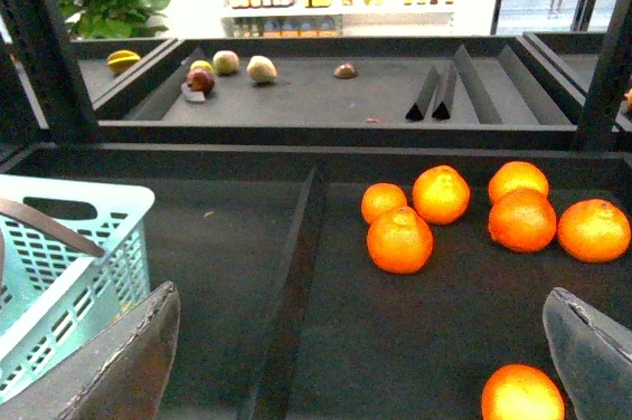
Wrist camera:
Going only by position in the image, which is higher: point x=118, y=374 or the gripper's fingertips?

The gripper's fingertips

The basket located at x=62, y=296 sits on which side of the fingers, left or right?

Left

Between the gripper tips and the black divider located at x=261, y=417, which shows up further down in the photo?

The black divider located at x=261, y=417

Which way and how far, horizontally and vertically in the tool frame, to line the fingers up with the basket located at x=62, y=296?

Left: 9.6 inches; down: 8.0 inches

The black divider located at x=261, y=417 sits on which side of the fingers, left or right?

Left

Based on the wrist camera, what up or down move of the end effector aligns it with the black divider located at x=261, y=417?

Down: 13.2 inches

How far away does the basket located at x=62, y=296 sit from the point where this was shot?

Approx. 15.6 inches

